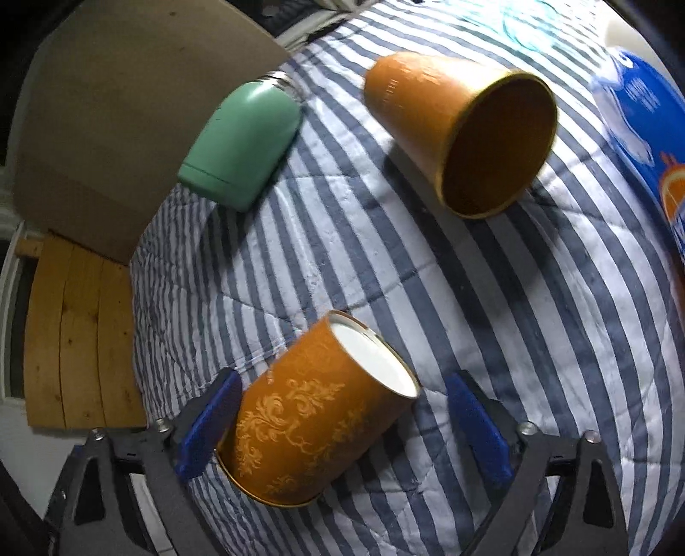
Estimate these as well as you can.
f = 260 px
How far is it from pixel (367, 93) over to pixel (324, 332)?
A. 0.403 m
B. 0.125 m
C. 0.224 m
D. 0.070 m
B

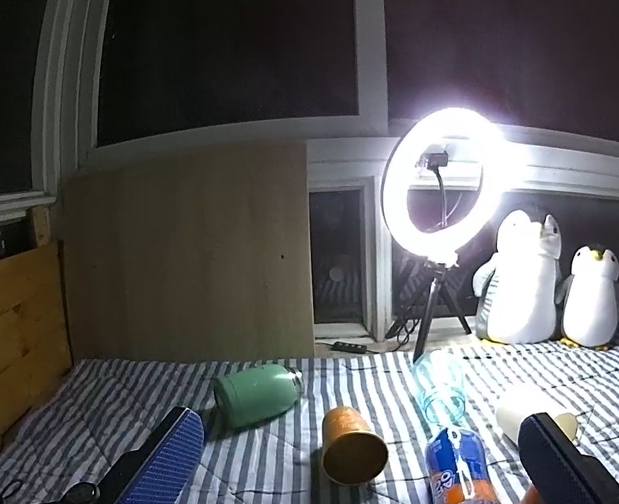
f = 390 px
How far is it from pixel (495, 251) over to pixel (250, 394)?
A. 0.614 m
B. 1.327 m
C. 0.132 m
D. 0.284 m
A

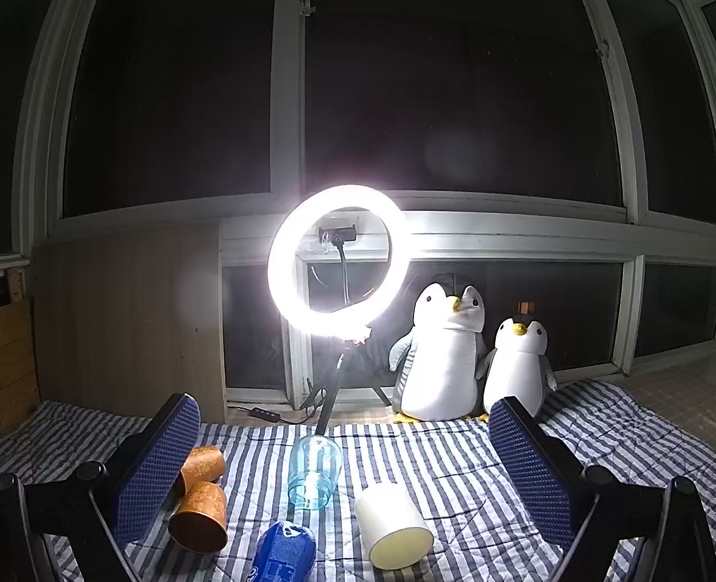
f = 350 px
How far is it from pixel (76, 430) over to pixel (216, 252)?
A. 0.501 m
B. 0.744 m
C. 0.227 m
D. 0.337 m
A

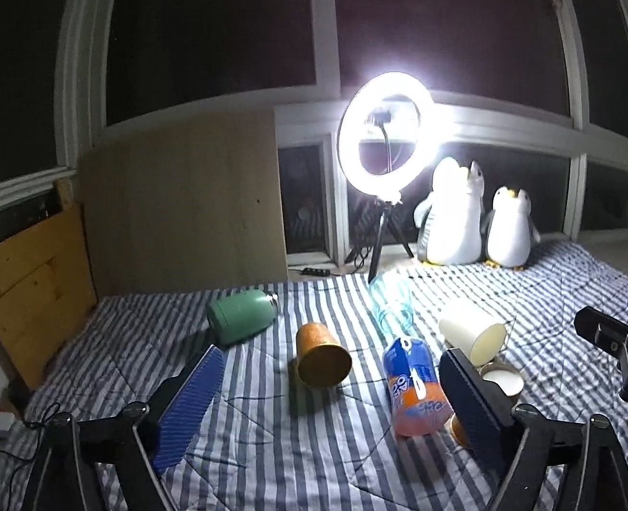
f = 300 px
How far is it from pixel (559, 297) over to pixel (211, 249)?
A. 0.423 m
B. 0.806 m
B

